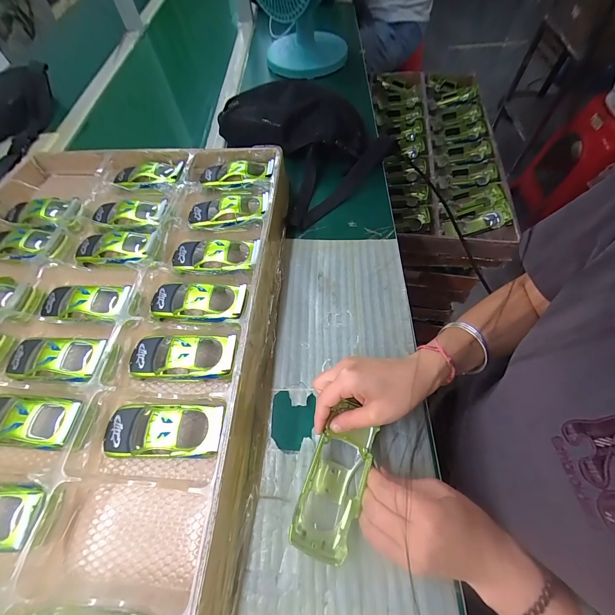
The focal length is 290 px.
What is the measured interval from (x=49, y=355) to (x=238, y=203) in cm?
30.2

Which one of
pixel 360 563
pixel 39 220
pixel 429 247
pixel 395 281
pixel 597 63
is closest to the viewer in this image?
pixel 360 563

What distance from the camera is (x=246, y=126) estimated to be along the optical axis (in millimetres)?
527

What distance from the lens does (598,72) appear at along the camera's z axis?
3.575 feet

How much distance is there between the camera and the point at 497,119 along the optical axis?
1568 mm

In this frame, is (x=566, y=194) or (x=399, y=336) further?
(x=566, y=194)

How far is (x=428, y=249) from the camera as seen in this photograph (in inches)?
22.76

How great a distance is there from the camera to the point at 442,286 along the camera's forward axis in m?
0.660

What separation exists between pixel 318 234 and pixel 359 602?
0.421 m

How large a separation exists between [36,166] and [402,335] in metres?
0.695

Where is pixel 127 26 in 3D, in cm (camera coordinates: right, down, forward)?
(-54.1, -84.6, 86.0)

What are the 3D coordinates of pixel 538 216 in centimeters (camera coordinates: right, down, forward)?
(97.7, -38.6, 121.3)

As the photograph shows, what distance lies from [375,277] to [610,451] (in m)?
0.281

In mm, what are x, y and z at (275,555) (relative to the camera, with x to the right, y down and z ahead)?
(-29, 229, 264)

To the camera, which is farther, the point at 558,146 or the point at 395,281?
the point at 558,146

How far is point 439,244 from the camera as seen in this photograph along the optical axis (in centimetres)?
56.6

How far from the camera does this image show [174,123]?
1195 mm

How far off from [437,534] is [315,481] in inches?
4.55

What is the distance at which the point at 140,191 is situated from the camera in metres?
0.485

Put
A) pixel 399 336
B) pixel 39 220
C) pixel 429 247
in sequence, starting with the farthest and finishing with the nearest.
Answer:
1. pixel 429 247
2. pixel 39 220
3. pixel 399 336

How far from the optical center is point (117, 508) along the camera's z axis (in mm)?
279

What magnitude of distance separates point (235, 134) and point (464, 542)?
0.652 metres
